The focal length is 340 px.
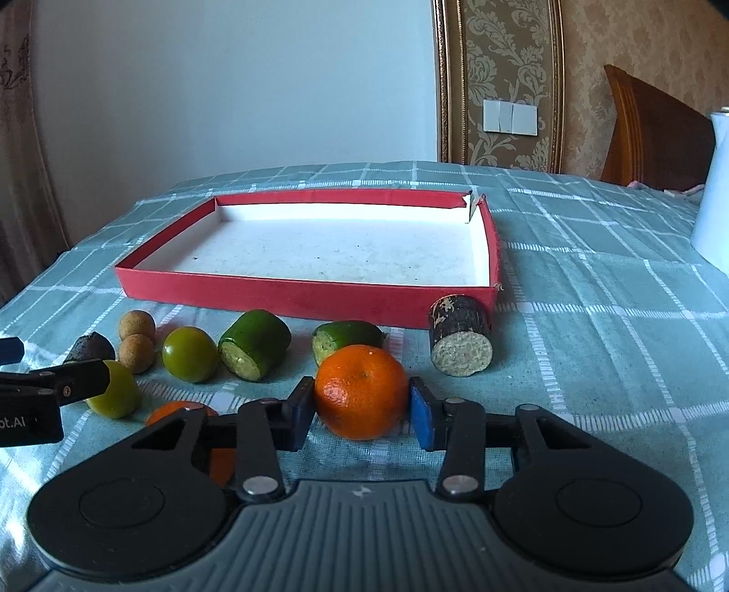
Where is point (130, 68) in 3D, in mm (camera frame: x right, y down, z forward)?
(-660, -673, 627)

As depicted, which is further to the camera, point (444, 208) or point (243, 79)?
point (243, 79)

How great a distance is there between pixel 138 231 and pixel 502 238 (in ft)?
1.635

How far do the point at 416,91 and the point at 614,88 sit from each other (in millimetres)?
695

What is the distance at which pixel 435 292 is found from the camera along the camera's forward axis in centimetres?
19.6

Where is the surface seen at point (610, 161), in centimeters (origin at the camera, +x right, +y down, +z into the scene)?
(83.9, -47.8, 84.6)

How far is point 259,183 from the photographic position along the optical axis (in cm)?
58.3

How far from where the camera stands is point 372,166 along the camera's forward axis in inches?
24.14

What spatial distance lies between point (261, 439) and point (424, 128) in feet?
3.104

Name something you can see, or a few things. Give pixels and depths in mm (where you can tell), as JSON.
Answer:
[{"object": "wooden headboard", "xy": [656, 132]}, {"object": "checked teal cloth", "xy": [592, 319], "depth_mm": 211}, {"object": "orange mandarin", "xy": [362, 392], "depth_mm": 122}, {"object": "white jug", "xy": [713, 196]}]

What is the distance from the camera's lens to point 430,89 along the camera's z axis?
2.559ft

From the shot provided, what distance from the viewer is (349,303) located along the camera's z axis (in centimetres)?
21.2

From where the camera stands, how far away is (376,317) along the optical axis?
216mm

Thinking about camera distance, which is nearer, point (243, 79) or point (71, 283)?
point (71, 283)

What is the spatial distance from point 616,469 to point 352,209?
0.354 m

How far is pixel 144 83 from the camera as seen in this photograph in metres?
0.666

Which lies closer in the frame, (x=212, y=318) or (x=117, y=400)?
(x=117, y=400)

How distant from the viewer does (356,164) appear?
639 mm
